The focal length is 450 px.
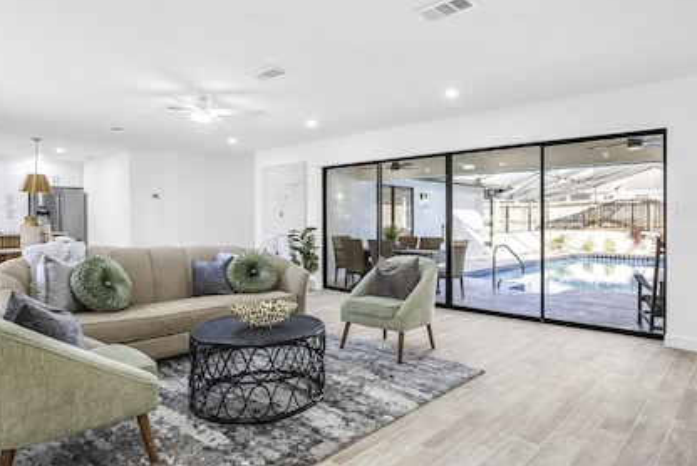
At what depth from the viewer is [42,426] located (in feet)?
6.56

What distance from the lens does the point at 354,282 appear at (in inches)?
302

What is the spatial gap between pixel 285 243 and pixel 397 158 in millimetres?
2828

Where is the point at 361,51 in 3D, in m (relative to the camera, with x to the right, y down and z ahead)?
(0.12, -1.48, 3.62)

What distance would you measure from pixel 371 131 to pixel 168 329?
424 cm

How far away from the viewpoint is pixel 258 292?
4.56 meters

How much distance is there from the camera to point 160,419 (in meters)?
2.80

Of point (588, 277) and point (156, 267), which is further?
point (588, 277)

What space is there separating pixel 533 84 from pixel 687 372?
2907 mm

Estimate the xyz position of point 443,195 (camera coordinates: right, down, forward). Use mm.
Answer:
(1422, -565, 6480)

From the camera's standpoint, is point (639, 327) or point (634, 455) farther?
point (639, 327)

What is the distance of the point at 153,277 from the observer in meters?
4.40

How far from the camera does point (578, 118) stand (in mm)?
4619

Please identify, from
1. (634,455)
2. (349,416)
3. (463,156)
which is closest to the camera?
(634,455)

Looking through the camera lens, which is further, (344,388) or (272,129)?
(272,129)

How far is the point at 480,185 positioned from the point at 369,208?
6.06 ft

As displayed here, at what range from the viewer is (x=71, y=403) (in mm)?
2042

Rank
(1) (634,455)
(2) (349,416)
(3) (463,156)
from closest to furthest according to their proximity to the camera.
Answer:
(1) (634,455) < (2) (349,416) < (3) (463,156)

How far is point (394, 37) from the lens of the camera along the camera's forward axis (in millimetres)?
3320

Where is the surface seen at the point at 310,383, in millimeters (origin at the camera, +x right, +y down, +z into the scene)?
(-246, 1044, 3196)

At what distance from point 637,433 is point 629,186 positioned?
3304mm

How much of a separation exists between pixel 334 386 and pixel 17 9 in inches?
128

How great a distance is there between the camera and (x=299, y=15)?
119 inches
